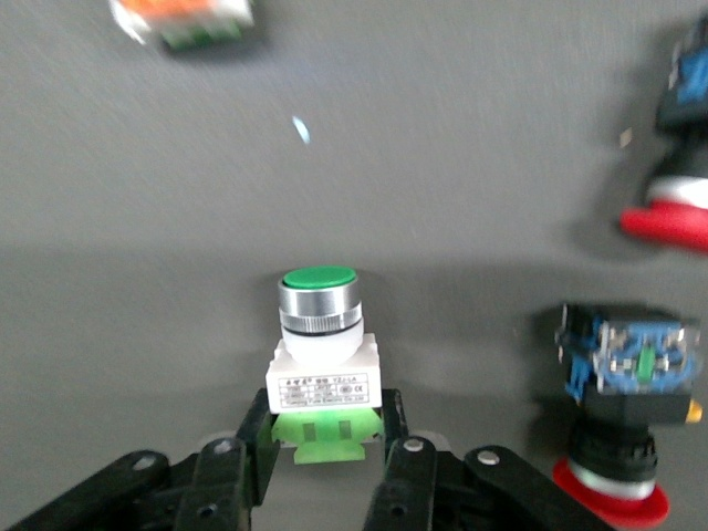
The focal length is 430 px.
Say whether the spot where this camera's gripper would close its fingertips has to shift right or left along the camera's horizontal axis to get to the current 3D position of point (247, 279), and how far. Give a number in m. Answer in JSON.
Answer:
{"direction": "left", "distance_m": 0.031}

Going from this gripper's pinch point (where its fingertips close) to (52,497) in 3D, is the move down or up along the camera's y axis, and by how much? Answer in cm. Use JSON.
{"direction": "down", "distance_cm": 3.3}

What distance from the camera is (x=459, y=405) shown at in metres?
0.175

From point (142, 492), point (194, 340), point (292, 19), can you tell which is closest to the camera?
point (142, 492)

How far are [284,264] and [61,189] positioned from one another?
8.3cm

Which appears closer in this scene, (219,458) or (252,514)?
(219,458)

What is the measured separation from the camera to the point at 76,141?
0.147 meters

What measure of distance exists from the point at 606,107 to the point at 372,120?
3.28 inches

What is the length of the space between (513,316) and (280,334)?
91 millimetres

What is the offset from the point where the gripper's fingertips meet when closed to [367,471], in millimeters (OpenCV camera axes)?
(15, 23, 16)

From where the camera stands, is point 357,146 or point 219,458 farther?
point 357,146

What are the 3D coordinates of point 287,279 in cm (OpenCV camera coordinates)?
(-2.4, 0.3, 14.4)

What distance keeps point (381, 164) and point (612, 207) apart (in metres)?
0.088

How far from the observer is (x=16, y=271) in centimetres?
15.6

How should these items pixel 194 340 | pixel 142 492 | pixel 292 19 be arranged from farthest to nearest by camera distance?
1. pixel 194 340
2. pixel 292 19
3. pixel 142 492

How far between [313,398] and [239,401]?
0.154 ft

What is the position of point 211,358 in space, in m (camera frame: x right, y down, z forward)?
(-0.057, 0.035, 0.167)

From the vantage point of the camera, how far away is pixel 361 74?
146 millimetres

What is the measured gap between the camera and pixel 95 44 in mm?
141

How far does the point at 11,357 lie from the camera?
6.44 inches

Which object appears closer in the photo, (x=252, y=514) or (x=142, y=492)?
(x=142, y=492)

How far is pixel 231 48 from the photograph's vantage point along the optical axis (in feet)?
0.467

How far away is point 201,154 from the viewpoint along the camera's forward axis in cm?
15.0

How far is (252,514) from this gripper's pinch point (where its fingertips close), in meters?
0.058

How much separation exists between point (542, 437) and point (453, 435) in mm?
38

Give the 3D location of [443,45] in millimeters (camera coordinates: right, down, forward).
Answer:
(29, -76, 144)

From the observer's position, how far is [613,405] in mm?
146
